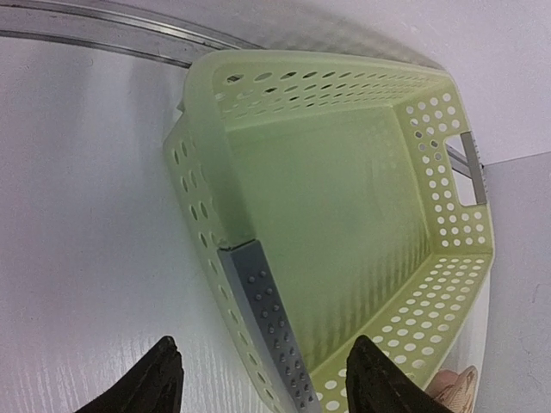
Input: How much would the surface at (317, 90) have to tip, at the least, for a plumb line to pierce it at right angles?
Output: 87°.
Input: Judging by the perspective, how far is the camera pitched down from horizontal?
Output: 54°.
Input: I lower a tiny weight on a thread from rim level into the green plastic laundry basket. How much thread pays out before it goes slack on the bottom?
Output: 8.0 centimetres.
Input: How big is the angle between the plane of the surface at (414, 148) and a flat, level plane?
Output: 82°.
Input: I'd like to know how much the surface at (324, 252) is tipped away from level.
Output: 0°.
